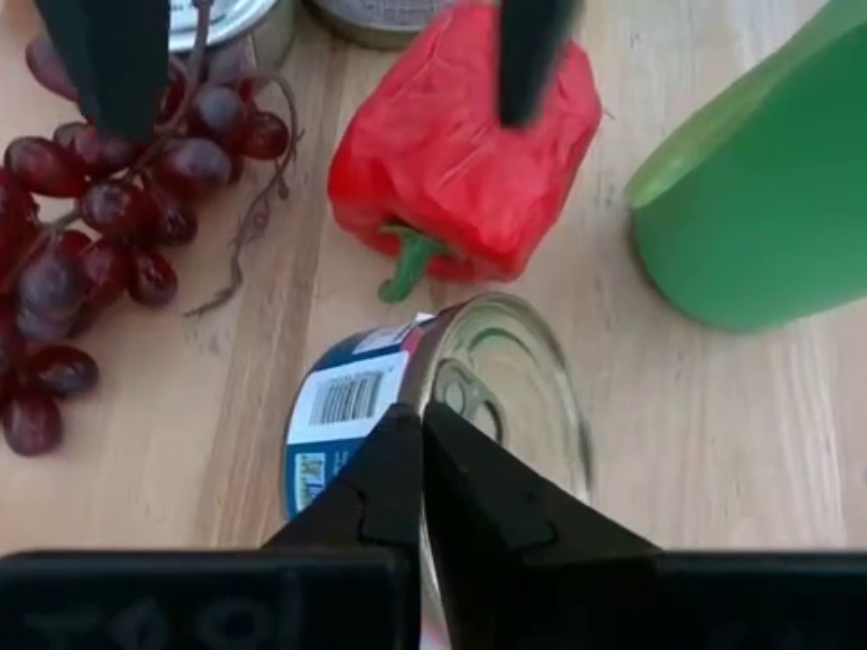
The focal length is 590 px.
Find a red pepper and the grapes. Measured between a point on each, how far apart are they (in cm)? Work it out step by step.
Red pepper: pixel (465, 147), depth ≈ 14.9 cm
Grapes: pixel (67, 253), depth ≈ 16.6 cm
Gap in the image plane ≈ 11.3 cm
Depth gap = 16.6 - 14.9 = 1.7 cm
Total distance = √(gap in the image plane² + depth gap²) = √(11.3² + 1.7²) = 11.4 cm
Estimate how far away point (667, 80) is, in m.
0.234
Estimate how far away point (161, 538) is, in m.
0.181
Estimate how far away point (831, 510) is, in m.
0.192
